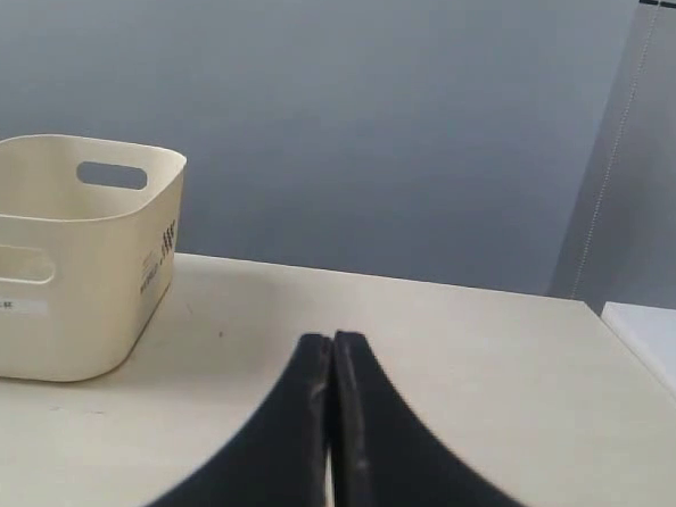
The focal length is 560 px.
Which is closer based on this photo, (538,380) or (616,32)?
(538,380)

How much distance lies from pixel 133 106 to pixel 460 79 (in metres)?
0.499

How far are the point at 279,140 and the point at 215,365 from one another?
18.34 inches

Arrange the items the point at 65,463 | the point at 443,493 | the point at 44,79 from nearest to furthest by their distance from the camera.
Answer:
the point at 443,493 < the point at 65,463 < the point at 44,79

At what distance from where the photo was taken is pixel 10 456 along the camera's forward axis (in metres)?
0.380

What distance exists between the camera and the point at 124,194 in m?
0.619

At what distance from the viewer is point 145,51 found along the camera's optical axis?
0.817 meters

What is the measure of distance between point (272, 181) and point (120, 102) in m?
0.259

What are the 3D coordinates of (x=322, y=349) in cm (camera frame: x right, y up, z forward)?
(-0.3, -1.8, 10.8)

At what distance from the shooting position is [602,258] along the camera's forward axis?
94.5cm

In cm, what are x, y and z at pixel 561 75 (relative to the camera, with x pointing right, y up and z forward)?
(33.6, 26.8, 83.6)

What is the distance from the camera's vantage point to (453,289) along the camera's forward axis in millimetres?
689

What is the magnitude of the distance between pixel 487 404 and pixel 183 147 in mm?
610

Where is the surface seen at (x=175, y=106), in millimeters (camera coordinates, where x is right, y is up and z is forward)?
(-248, 226, 850)

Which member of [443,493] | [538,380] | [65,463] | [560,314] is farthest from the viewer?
[560,314]

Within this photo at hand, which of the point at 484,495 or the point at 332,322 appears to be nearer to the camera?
the point at 484,495

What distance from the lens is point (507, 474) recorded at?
16.65 inches

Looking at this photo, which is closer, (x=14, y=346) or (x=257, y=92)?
(x=14, y=346)

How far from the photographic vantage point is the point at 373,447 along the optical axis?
0.076 meters

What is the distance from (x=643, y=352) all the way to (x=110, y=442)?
0.524 meters

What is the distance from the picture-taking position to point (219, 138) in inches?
34.24

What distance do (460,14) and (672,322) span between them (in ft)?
1.620

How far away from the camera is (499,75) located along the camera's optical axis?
0.834 meters
